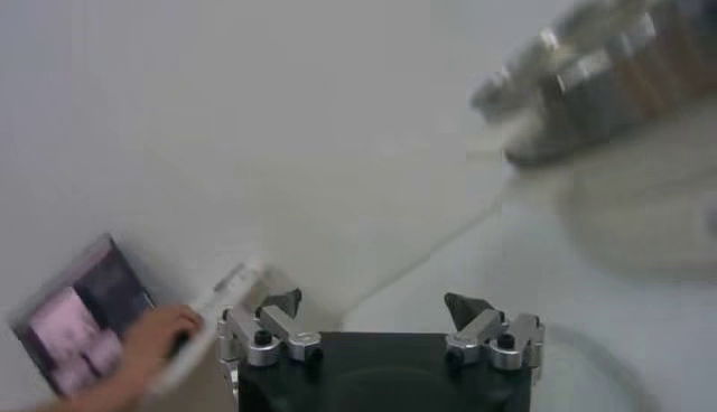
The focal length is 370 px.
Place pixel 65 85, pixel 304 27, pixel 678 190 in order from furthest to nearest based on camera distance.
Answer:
pixel 65 85 → pixel 304 27 → pixel 678 190

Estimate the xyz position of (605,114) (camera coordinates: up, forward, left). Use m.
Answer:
(0.069, 0.272, -0.183)

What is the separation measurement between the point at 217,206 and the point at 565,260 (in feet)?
2.023

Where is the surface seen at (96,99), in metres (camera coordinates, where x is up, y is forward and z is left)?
(0.212, 0.713, 0.515)

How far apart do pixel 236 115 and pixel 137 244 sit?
35.5 cm

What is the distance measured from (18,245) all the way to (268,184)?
1.931 feet

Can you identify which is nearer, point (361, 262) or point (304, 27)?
point (304, 27)

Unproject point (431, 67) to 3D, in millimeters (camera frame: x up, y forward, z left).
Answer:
(249, 655, -127)

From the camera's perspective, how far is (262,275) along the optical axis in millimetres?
754

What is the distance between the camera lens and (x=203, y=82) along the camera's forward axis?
68.9 centimetres

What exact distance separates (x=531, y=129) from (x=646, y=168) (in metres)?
0.090

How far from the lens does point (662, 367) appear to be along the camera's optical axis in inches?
11.12

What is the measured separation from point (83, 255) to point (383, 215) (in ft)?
2.136

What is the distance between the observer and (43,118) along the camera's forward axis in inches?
28.79

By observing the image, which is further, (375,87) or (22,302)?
(22,302)

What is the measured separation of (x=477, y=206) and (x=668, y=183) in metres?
0.420

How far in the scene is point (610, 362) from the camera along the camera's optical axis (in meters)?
0.314

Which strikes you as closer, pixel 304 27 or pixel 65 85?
pixel 304 27

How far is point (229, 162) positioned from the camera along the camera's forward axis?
2.363ft

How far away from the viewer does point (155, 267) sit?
0.783 meters

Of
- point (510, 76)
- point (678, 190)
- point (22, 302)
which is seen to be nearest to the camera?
point (678, 190)

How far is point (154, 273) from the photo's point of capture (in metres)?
0.787

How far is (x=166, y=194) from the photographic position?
2.442 feet
